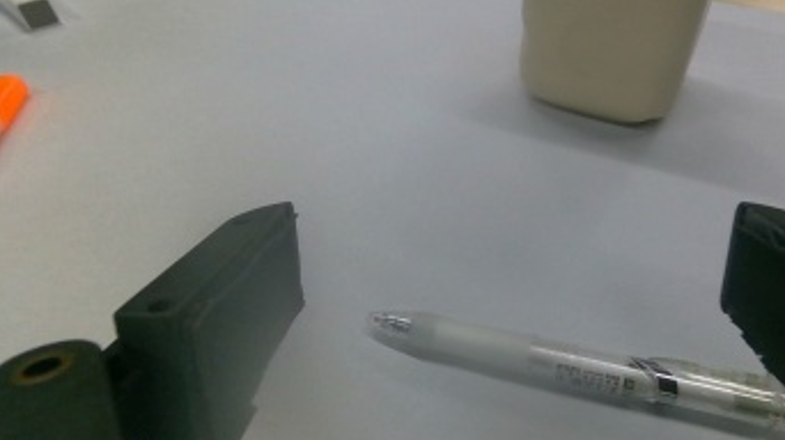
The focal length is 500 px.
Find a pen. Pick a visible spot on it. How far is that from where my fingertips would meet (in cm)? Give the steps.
Where the fingertips would meet: at (504, 220), depth ≈ 11.2 cm
Pen: at (737, 395), depth ≈ 14.9 cm
Ahead = object depth - fingertip depth = 14.9 - 11.2 = 3.7 cm
Right of the fingertips ≈ 7.3 cm
Down from the fingertips ≈ 5.5 cm
Total distance = sqrt(ahead^2 + right^2 + down^2) = sqrt(3.7^2 + 7.3^2 + 5.5^2) = 9.9 cm
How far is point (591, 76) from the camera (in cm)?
23.8
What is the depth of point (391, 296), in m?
0.178
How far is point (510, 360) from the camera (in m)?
0.159
